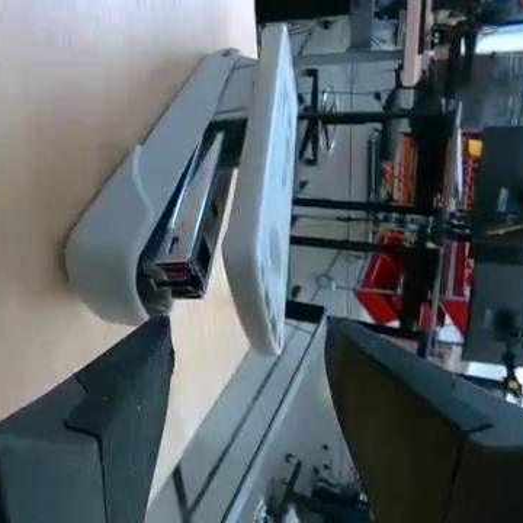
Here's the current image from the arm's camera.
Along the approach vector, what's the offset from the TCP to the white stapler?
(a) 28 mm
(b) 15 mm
b

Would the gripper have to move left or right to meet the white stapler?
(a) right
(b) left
b

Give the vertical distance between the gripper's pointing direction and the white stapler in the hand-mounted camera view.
up: 17 mm

